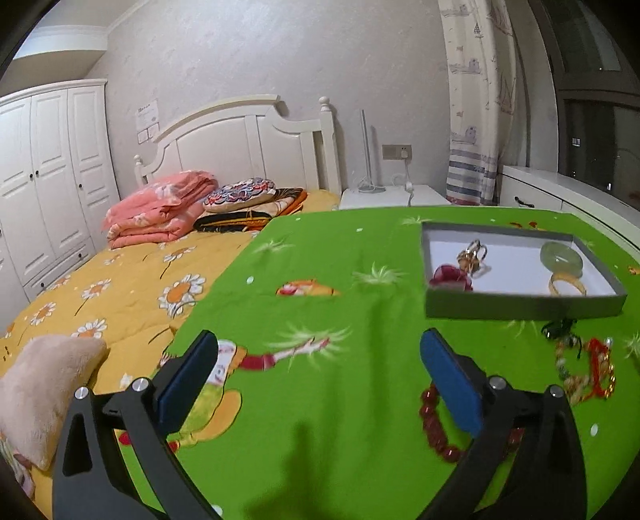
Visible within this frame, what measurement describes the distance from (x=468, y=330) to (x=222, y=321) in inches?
9.75

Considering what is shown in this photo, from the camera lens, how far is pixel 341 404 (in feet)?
0.50

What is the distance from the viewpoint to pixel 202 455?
4.65 inches

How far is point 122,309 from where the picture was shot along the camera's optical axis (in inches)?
22.95

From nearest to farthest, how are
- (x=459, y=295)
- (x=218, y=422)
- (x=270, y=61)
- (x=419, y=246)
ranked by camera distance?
(x=218, y=422) < (x=459, y=295) < (x=419, y=246) < (x=270, y=61)

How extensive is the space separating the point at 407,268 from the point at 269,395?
216 mm

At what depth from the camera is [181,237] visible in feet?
3.71

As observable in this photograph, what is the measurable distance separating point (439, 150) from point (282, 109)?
960mm

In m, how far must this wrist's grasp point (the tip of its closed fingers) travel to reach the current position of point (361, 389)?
0.07

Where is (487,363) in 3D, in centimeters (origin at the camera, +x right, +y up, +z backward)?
(13.5, -8.1, -15.3)

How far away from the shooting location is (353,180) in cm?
140.5

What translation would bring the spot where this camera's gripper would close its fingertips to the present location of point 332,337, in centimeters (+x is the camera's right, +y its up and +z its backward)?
(1.2, -3.1, -8.2)

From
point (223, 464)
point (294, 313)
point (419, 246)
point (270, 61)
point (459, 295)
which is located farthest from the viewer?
point (270, 61)

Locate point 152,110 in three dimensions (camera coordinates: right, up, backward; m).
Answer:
(-1.274, 1.166, -1.291)

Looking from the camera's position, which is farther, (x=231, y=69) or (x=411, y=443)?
(x=231, y=69)

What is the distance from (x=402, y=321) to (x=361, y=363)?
0.06m

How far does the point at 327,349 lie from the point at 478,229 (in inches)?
11.02

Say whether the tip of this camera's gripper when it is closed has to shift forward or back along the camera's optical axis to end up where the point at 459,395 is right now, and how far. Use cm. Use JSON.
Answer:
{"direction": "back", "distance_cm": 6.2}

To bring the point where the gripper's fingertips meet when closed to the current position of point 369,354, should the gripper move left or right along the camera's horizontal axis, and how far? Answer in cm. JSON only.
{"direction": "right", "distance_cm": 4.1}

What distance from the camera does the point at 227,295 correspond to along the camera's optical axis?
29.3 centimetres

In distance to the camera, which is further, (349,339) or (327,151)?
(327,151)

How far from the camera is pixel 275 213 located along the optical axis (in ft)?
3.49

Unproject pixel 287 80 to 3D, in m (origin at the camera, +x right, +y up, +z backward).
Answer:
(-0.185, 1.069, -1.151)

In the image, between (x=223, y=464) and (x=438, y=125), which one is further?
(x=438, y=125)

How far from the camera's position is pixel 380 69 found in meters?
1.05

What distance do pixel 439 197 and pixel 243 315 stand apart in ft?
3.72

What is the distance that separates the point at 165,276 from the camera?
0.75 metres
